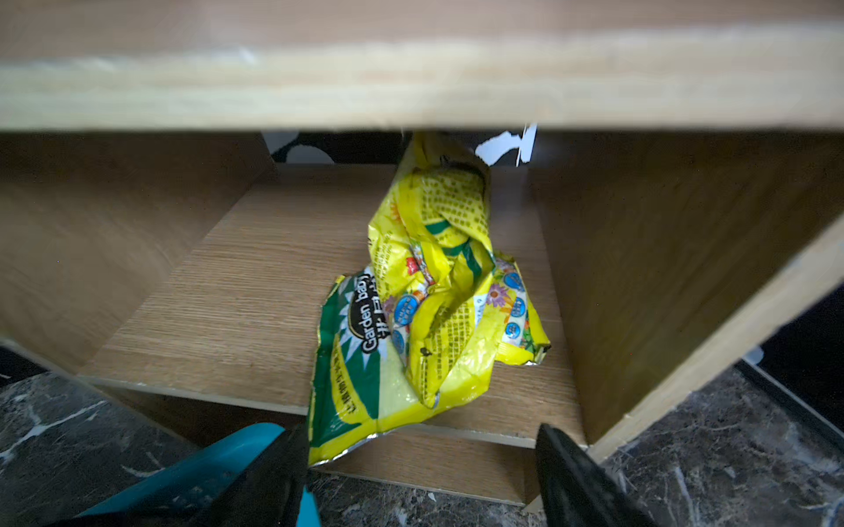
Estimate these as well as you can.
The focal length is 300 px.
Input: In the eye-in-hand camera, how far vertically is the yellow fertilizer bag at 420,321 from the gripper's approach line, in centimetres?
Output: 1.2 centimetres up
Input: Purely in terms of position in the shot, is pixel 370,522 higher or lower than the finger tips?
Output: lower
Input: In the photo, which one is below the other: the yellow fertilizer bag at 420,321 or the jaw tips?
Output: the jaw tips
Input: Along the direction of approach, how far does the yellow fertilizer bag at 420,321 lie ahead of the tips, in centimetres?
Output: 4.3 centimetres
